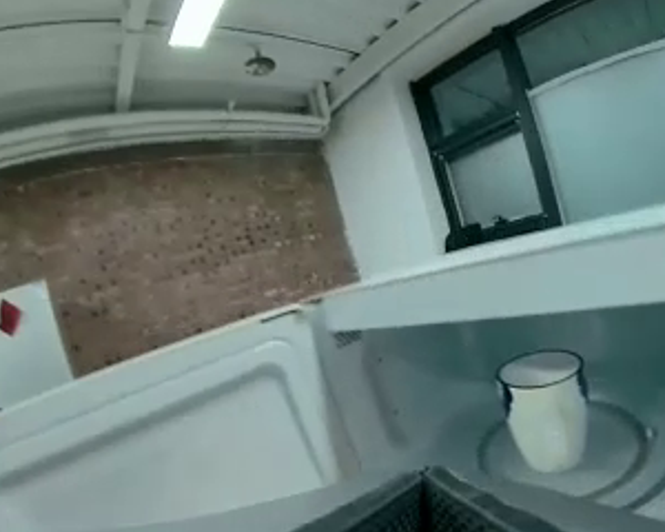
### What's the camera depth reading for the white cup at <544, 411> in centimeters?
The depth of the white cup at <544, 411> is 22.0 cm.

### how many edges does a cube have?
twelve

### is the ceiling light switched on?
yes, it's on

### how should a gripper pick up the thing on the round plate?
grip it gently around the sides and keep it upright as you lift it clear.

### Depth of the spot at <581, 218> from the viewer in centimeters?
The spot at <581, 218> lies at roughly 201.2 cm from the camera.

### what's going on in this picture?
a tilted view of an open microwave with a white cup on its turntable, in a room with a brick wall and a dark-framed window.

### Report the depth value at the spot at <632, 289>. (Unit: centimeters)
In this image, the depth of the spot at <632, 289> is roughly 10.7 cm.

